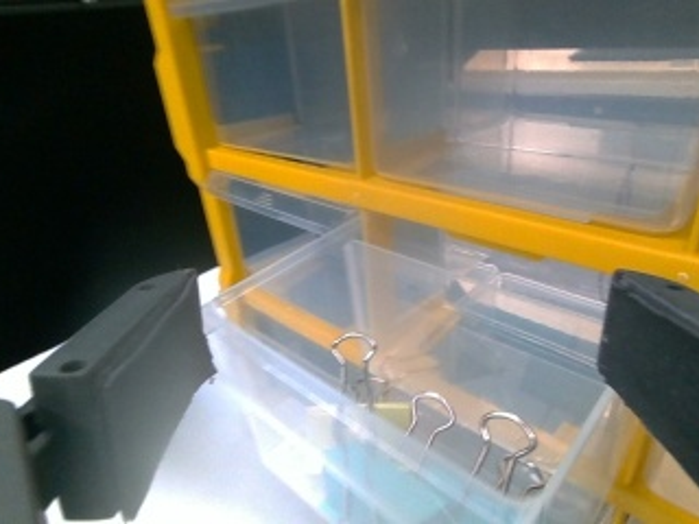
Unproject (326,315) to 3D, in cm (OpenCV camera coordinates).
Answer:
(-1.0, 2.3, 20.3)

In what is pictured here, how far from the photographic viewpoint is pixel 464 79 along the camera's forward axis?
162mm

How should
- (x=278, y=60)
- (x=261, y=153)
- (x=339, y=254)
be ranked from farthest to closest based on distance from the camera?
(x=261, y=153), (x=278, y=60), (x=339, y=254)

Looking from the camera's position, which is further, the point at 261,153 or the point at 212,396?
the point at 212,396

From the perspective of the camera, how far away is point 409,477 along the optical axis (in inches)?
3.92

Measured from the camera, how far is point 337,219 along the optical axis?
220mm

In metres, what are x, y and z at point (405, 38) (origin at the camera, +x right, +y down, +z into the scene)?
(0.020, -0.081, 0.170)

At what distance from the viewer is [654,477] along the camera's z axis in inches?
6.44

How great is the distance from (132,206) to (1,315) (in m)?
0.376

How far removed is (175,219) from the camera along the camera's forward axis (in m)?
1.306

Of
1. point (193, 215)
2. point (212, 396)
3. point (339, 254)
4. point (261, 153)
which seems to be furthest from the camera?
point (193, 215)

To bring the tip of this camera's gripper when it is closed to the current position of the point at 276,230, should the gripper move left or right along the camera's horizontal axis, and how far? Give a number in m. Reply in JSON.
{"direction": "left", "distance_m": 0.054}

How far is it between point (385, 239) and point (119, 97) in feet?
3.767

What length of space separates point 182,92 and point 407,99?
5.70 inches

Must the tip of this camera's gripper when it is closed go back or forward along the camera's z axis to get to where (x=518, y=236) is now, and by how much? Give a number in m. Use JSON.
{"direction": "forward", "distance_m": 0.045}

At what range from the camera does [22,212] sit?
3.462ft

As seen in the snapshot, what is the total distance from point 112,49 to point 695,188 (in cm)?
126.4

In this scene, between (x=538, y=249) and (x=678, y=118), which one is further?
(x=538, y=249)

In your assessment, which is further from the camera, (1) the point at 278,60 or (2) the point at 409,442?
(1) the point at 278,60

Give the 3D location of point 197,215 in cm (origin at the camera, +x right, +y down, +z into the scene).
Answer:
(-42.8, -13.3, 134.8)

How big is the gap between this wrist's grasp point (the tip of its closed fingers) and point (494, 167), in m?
0.079

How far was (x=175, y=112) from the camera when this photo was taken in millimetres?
277

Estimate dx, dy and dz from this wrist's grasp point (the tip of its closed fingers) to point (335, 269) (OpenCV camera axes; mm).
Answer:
(-17, -3, 88)

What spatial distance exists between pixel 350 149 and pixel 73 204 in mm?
1119

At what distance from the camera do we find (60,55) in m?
1.039

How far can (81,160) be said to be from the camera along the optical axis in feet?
3.641

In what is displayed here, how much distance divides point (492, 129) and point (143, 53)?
121.8cm
